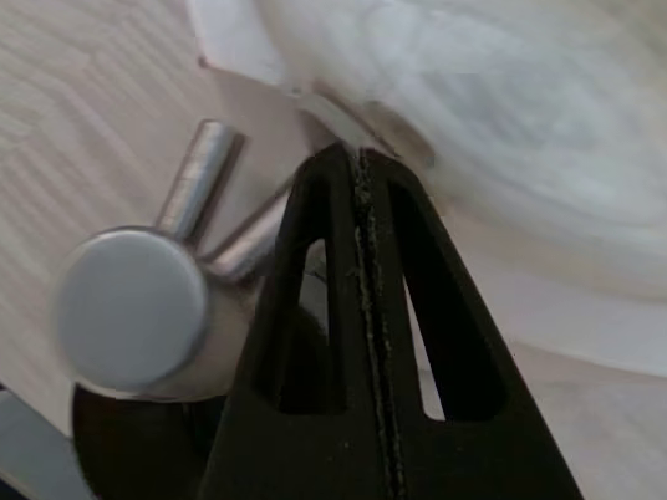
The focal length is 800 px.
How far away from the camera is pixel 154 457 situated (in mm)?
225

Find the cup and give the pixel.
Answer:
[135, 315]

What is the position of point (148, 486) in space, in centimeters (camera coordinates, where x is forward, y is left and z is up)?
(22.4, 5.3, -6.6)

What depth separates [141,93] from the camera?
40.0 centimetres

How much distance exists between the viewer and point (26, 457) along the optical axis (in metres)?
0.895

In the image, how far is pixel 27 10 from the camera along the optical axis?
0.412m

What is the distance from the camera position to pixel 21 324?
0.396 meters

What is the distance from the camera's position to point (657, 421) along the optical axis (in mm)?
378

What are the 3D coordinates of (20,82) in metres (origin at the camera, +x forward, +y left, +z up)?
(0.408, 0.167, 0.089)

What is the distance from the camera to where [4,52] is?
41.1 centimetres

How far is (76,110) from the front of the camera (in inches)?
15.83

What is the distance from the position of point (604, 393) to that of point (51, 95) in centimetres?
31.0
